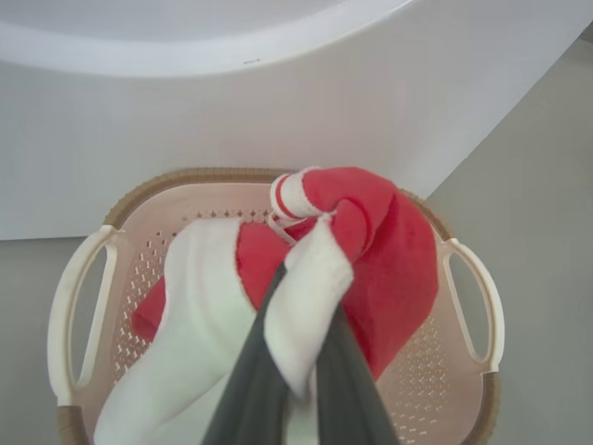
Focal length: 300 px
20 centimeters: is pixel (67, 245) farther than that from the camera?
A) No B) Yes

B

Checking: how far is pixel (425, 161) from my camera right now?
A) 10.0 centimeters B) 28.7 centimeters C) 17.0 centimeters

B

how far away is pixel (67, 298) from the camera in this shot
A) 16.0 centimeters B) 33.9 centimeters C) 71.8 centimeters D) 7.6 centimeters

A

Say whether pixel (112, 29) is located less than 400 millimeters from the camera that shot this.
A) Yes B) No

A

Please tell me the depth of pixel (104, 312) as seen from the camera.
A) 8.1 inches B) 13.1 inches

A

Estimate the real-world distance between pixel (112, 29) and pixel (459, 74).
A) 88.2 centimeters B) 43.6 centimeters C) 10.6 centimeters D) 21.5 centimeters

D

